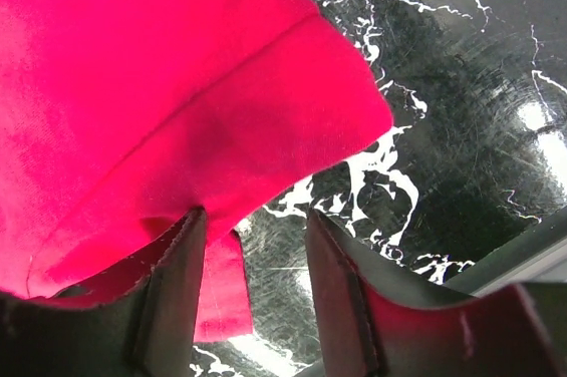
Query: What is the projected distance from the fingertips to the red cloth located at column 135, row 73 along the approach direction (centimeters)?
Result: 2.3
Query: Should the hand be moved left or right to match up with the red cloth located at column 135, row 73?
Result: left
